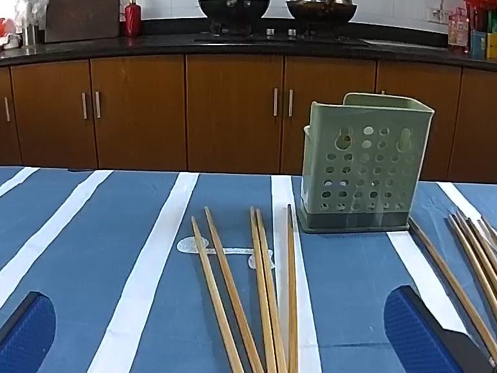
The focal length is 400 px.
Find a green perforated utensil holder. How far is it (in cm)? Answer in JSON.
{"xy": [364, 163], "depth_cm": 39.2}
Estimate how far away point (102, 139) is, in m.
1.58
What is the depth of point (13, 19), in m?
1.85
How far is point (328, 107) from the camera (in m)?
0.36
